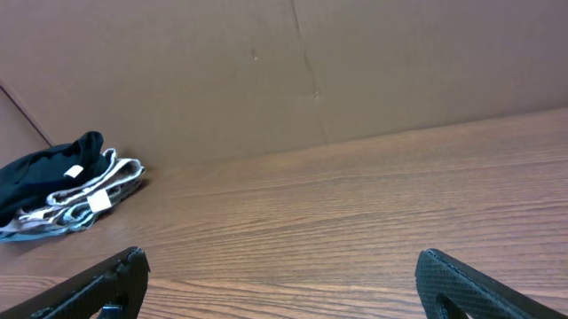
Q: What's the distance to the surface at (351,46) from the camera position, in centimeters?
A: 52.5 centimeters
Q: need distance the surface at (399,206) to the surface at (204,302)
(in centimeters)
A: 27.7 centimeters
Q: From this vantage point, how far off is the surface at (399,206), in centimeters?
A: 38.9 centimeters
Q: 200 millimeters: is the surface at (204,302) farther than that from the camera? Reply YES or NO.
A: YES
